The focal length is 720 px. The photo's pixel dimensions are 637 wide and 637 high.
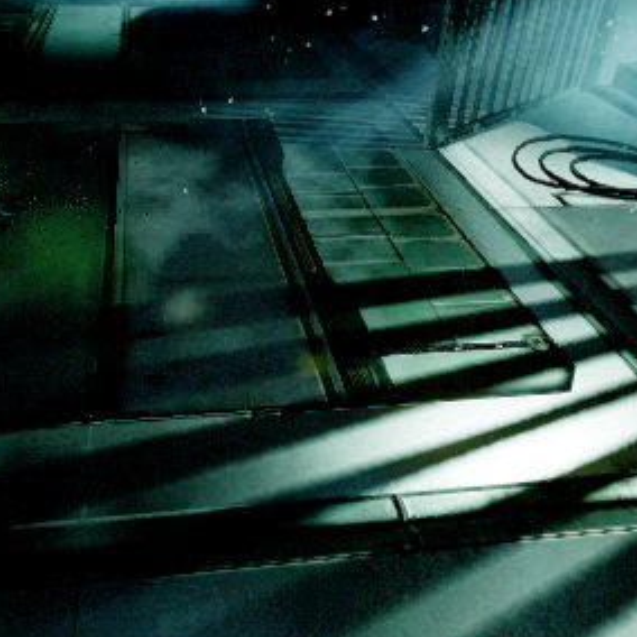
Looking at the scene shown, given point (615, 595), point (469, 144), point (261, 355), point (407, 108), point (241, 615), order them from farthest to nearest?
point (407, 108) → point (469, 144) → point (261, 355) → point (615, 595) → point (241, 615)

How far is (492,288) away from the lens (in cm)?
285

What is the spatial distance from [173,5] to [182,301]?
5735mm

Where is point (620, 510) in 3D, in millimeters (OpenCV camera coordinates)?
(775, 500, 1919)

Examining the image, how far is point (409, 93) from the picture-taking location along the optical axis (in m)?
5.07

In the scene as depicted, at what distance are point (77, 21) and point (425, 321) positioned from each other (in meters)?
5.32

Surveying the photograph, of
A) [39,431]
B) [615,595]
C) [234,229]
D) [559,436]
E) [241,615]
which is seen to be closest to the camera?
[241,615]

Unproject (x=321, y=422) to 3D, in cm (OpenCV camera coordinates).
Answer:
(0, 31, 210)

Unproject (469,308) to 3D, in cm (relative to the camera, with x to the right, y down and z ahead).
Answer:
(55, -3, 271)

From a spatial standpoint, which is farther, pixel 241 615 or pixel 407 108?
pixel 407 108

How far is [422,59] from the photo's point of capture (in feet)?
19.4

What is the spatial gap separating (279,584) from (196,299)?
1241mm

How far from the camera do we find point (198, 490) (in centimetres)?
184

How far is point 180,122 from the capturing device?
424 cm

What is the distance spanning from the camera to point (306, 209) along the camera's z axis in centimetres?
334

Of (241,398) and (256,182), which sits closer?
(241,398)

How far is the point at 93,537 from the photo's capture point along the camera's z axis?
1678mm

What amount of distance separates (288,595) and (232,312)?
45.9 inches

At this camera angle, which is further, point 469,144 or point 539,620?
point 469,144

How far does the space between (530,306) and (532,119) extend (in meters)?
2.36

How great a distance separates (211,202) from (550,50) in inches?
101

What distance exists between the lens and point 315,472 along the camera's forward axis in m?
1.93

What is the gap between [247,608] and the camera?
1.56m
